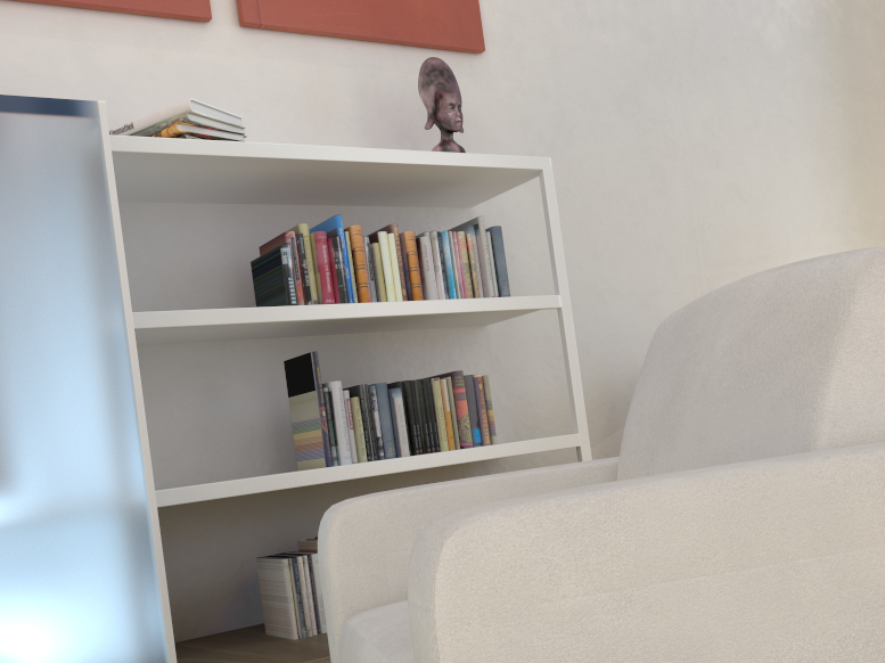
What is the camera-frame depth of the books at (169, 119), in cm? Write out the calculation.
Edges: (110, 131), (245, 138)
True size across the line of sight ≈ 39.7 cm
Size in the image = √((245 − 110)² + (138 − 131)²) = 135 px
Focal length ≈ 1010 px
Distance from the camera = focal length × true size ÷ size in the image = 1010 × 39.7 ÷ 135 = 297.0 cm
